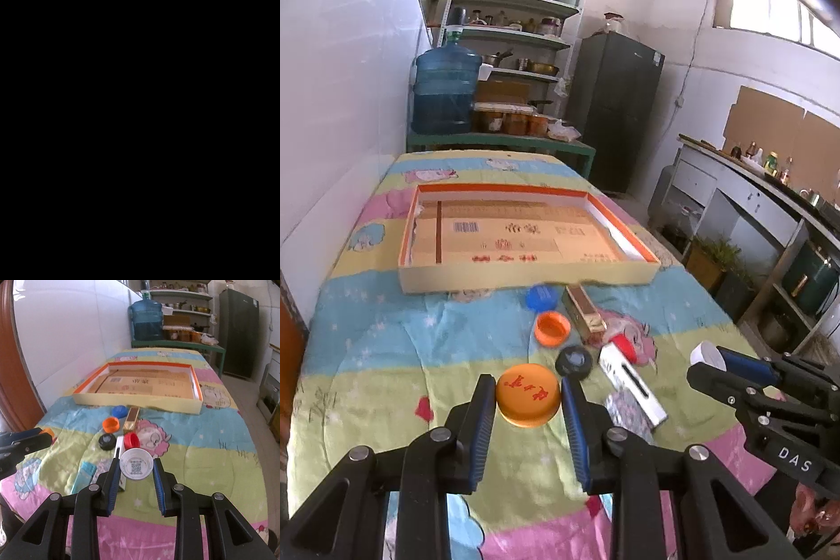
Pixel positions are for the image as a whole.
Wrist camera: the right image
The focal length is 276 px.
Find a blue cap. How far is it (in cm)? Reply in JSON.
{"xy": [542, 297], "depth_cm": 25.8}
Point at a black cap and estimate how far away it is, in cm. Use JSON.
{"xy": [574, 362], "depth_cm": 21.2}
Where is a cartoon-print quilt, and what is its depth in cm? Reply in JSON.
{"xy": [390, 347], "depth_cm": 20.1}
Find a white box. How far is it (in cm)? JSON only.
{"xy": [631, 388], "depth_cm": 19.1}
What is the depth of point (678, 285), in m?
0.351
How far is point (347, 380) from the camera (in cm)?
17.1
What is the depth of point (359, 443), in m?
0.141
